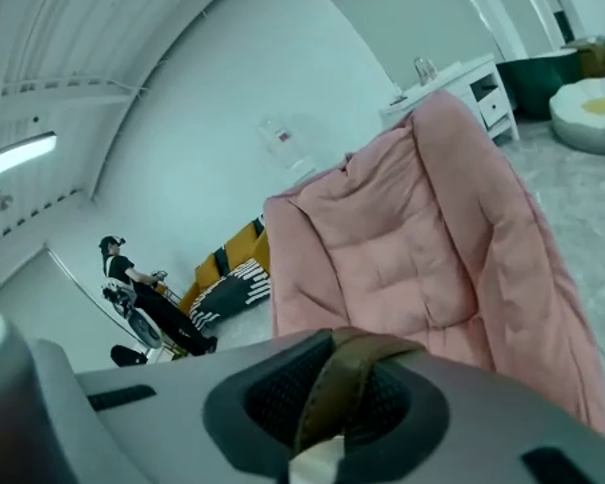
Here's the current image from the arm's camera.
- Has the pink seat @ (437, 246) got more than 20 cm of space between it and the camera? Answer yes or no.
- Yes
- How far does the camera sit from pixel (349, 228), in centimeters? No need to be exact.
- Roughly 53 cm from the viewpoint.
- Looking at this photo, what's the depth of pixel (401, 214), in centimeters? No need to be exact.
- Around 45 cm.
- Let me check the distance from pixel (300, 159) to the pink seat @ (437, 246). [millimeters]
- Approximately 1518 mm.
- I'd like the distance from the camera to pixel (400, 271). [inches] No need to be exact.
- I'd say 19 in.
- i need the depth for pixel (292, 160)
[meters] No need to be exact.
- Roughly 1.68 m.
